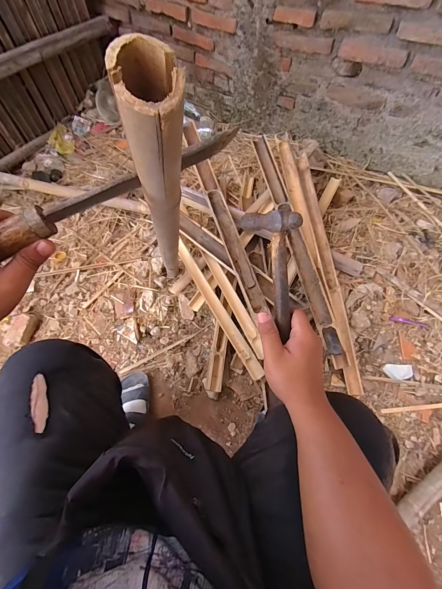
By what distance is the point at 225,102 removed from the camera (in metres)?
1.345

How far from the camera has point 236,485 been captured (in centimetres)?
37.7

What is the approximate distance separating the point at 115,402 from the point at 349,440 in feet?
1.233

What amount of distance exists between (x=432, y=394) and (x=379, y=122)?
101.7 centimetres

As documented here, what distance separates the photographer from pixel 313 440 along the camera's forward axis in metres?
0.315

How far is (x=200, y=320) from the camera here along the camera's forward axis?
0.917 metres

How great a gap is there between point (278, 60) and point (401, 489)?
1.502m

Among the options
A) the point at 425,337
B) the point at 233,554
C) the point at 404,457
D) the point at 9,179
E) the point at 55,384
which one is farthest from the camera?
the point at 9,179

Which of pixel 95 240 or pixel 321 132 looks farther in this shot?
pixel 321 132

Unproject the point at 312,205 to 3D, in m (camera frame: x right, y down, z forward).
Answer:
(0.303, -0.297, 0.934)

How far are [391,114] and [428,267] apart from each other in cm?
62.4

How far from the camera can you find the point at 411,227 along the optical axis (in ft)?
3.408

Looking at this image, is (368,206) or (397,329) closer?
(397,329)

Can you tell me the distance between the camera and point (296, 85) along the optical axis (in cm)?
115.3

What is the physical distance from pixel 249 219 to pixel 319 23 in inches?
44.35

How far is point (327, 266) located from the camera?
0.885 meters

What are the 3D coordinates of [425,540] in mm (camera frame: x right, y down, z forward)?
(491, 590, 674)

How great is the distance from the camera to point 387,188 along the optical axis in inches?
45.63

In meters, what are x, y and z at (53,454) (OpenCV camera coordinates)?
(-0.224, 0.215, 0.376)

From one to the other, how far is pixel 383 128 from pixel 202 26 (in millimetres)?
877

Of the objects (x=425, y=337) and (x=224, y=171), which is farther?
(x=224, y=171)

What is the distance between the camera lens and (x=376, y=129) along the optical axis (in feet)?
3.731

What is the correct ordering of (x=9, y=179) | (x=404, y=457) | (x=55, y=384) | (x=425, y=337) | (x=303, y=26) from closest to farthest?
(x=55, y=384) → (x=404, y=457) → (x=425, y=337) → (x=303, y=26) → (x=9, y=179)
